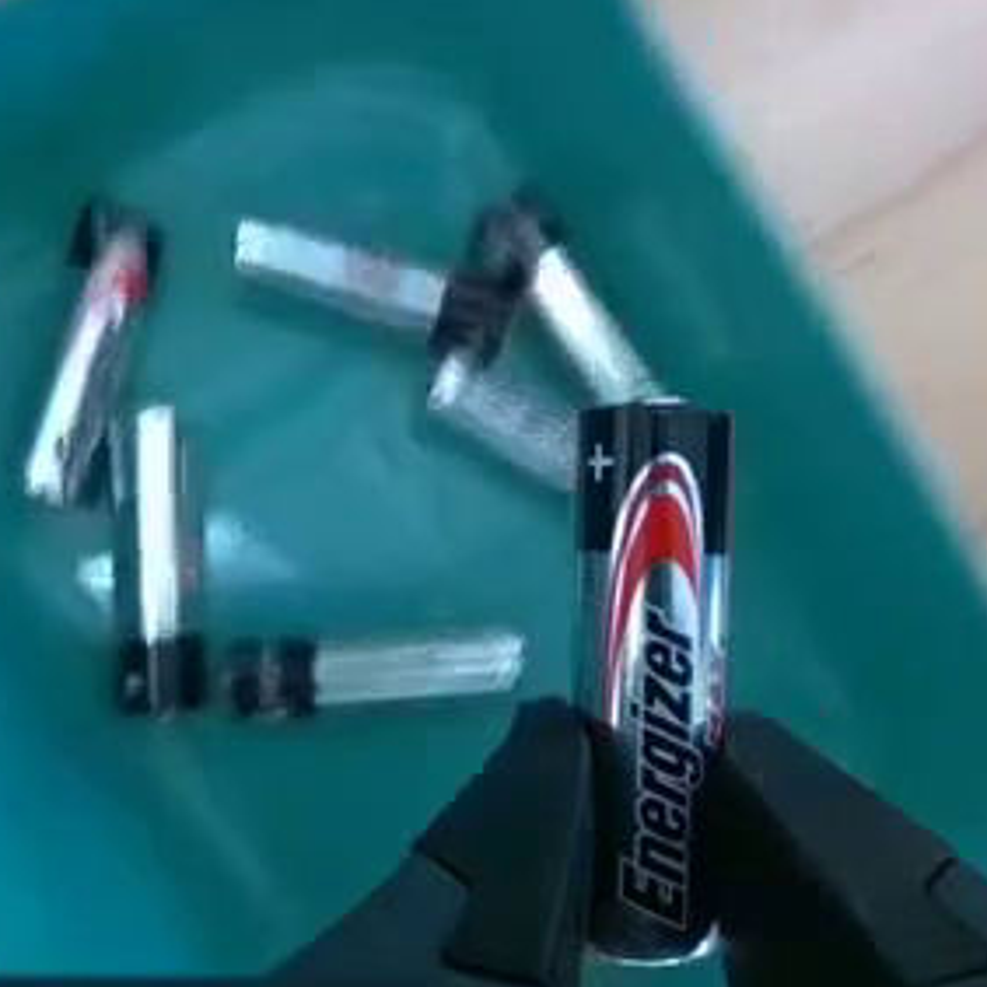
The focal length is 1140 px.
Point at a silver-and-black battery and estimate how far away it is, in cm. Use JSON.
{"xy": [652, 512], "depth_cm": 9.4}
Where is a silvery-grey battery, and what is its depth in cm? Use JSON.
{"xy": [113, 243], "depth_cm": 18.3}
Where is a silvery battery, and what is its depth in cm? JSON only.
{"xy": [505, 411], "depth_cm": 20.3}
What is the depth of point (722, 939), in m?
0.10
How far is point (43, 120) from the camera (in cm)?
17.4
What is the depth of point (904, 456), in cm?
18.0
